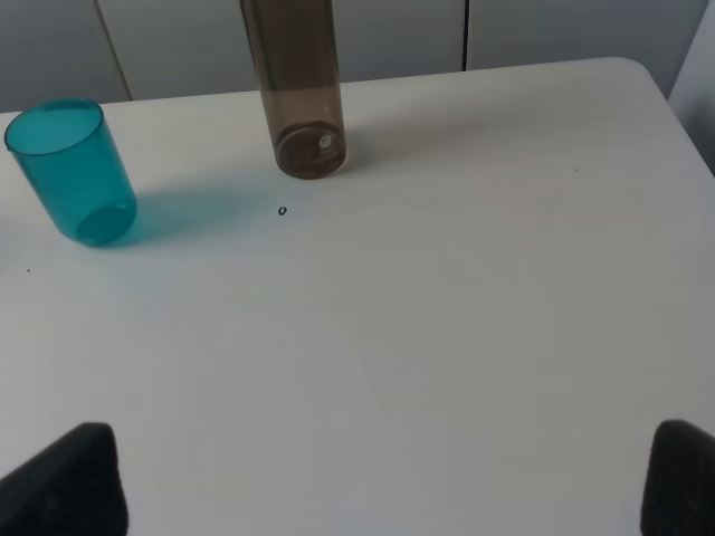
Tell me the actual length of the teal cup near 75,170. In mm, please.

92 mm.

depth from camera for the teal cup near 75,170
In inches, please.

15.8 in.

